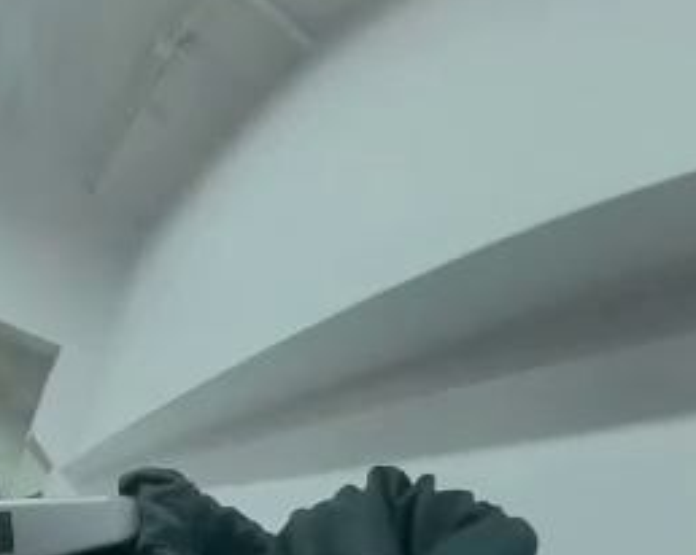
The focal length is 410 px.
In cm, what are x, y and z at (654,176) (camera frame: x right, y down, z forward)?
(25.1, -10.2, 30.2)

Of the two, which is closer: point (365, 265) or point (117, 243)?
point (365, 265)

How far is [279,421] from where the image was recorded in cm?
74.5

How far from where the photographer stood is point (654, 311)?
0.377 metres

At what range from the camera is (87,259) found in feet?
7.525

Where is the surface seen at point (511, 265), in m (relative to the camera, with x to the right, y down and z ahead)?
(0.165, -0.018, 0.406)

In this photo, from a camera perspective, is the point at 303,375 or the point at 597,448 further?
the point at 303,375

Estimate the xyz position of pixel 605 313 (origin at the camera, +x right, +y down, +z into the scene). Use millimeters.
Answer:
(292, 27, 416)

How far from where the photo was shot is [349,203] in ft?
2.192

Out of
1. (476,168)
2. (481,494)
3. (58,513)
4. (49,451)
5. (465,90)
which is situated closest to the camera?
(58,513)

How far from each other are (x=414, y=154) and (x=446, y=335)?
27.5 cm

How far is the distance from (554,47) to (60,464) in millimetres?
2204

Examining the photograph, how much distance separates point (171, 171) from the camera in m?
2.323

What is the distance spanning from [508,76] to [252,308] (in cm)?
53.8

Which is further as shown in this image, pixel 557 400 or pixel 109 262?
pixel 109 262

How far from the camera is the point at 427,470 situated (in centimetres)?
46.1

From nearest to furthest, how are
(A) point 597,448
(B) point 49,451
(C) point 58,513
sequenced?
1. (C) point 58,513
2. (A) point 597,448
3. (B) point 49,451

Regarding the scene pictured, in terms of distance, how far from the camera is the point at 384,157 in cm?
68.0

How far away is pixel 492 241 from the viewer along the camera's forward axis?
392 millimetres

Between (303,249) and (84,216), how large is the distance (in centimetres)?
232.5

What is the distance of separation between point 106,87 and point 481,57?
204.6 centimetres

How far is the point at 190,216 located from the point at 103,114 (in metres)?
1.054

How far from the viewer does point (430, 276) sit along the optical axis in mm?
437
